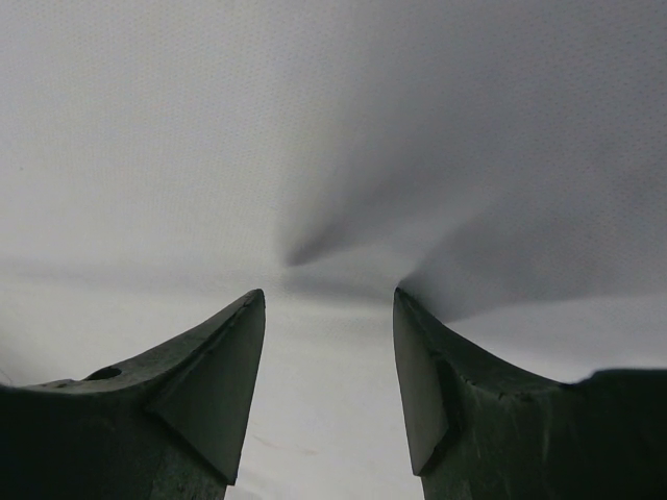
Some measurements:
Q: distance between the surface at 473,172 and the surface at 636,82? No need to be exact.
About 40 millimetres.
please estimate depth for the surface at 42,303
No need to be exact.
About 257 millimetres.
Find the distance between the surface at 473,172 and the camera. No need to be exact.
About 112 millimetres.
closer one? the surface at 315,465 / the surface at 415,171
The surface at 415,171.
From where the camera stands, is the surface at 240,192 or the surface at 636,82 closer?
The surface at 636,82.
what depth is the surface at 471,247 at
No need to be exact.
About 129 millimetres.
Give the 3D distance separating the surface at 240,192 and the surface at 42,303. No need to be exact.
About 200 millimetres.
